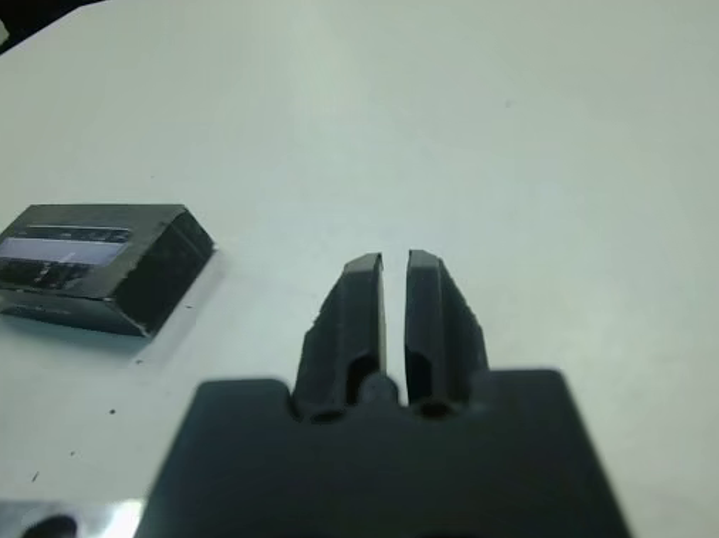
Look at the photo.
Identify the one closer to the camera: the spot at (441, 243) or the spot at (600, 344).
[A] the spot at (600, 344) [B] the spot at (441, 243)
[A] the spot at (600, 344)
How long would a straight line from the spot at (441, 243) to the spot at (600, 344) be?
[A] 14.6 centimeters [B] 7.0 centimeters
[B] 7.0 centimeters
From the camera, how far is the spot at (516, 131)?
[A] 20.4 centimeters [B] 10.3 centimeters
[A] 20.4 centimeters
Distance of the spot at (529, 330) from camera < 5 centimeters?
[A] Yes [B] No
[B] No
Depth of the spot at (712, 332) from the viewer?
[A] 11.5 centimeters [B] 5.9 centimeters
[A] 11.5 centimeters
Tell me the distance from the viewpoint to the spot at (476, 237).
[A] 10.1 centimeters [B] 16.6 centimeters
[B] 16.6 centimeters
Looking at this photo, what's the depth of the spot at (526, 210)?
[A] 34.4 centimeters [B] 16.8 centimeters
[B] 16.8 centimeters
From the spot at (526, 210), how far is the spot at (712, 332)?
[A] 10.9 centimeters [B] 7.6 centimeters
[B] 7.6 centimeters
